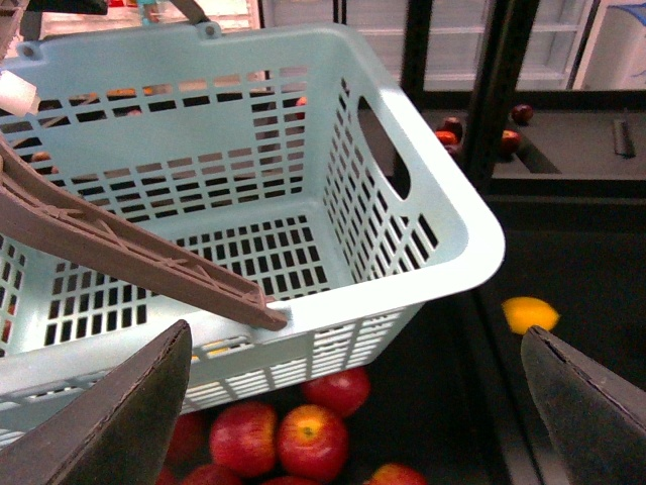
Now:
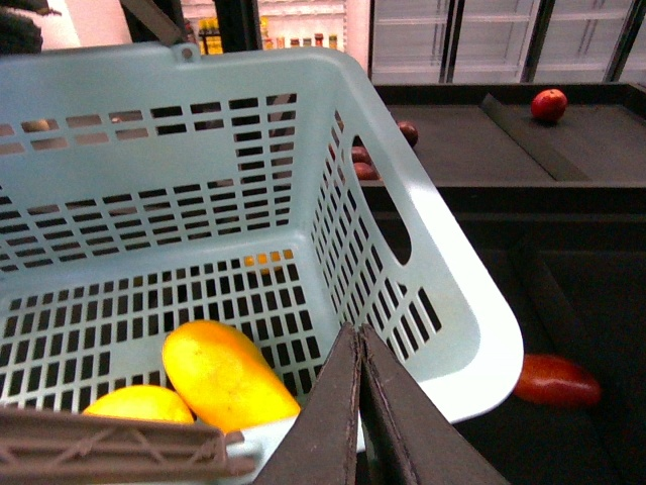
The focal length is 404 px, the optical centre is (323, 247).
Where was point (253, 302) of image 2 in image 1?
[272, 260]
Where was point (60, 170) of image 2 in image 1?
[100, 141]
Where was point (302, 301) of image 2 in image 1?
[316, 258]
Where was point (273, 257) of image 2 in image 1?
[288, 221]
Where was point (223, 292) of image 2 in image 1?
[245, 253]
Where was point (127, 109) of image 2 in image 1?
[159, 83]
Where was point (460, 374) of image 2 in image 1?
[451, 261]
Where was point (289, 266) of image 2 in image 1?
[303, 229]
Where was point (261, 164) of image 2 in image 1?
[276, 133]
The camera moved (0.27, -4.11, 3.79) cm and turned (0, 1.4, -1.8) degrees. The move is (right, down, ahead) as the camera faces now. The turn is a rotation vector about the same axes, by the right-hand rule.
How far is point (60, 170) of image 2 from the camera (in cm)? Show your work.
In image 1: (100, 141)
Lens distortion: small
Without the rotation = (100, 141) rotated by (0, -1.4, 1.8) degrees = (90, 132)
Shift in y = 132 - 170 = -38 px
Pixels from centre = 132 - 247 = -115 px
Depth = (focal length * move down - pixels from centre * move ahead) / shift = (404 * (-4.11) - (-115) * 3.79) / (-38) = (-1660.44 - (-435.85)) / (-38) = -1224.59 / (-38) = 32.2 cm
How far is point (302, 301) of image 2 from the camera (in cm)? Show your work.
In image 1: (316, 258)
Lens distortion: small
Without the rotation = (316, 258) rotated by (0, -1.4, 1.8) degrees = (306, 258)
Shift in y = 258 - 301 = -43 px
Pixels from centre = 258 - 247 = 11 px
Depth = (focal length * move down - pixels from centre * move ahead) / shift = (404 * (-4.11) - 11 * 3.79) / (-43) = (-1660.44 - 41.69) / (-43) = -1702.13 / (-43) = 39.6 cm
